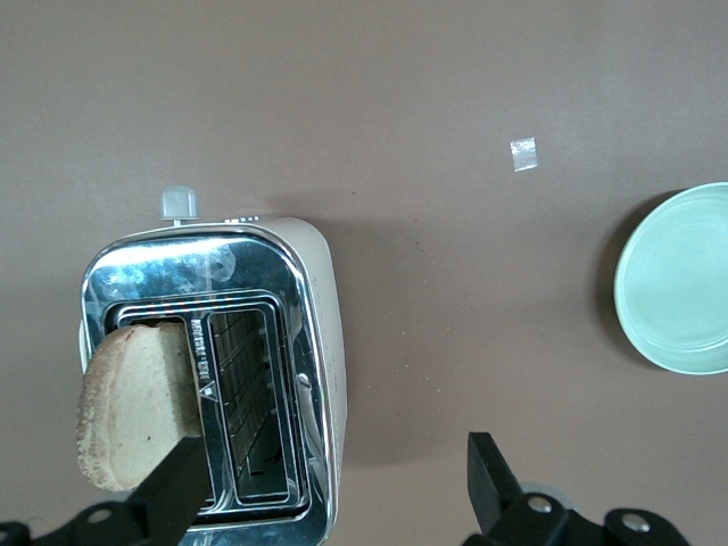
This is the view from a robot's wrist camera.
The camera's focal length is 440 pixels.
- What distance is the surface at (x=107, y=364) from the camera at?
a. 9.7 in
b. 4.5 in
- a
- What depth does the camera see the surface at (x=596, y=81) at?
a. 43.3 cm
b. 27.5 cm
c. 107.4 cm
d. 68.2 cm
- a
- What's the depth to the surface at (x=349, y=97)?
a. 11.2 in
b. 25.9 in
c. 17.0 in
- c
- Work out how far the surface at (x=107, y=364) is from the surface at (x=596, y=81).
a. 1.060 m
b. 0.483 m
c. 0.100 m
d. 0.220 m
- b
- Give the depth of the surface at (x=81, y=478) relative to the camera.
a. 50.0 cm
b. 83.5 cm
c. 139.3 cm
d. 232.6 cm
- a
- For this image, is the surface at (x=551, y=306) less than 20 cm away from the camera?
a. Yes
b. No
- b
